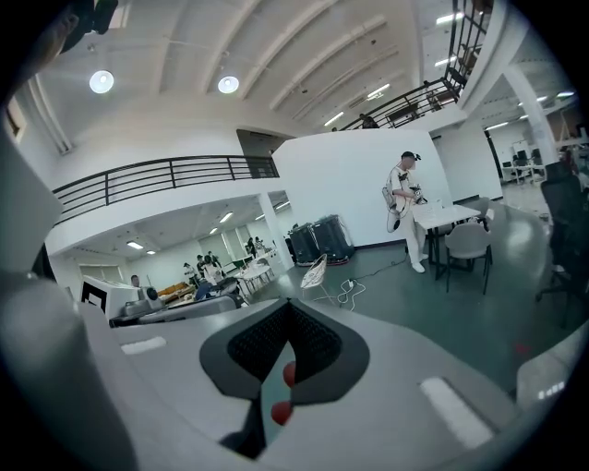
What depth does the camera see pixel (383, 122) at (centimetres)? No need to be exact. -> 313
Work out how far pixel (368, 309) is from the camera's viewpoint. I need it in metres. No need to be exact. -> 1.36
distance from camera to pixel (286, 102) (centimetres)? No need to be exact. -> 421
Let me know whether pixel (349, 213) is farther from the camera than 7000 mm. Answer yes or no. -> no
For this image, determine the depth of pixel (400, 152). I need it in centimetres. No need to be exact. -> 198
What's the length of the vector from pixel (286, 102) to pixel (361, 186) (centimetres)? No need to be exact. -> 471
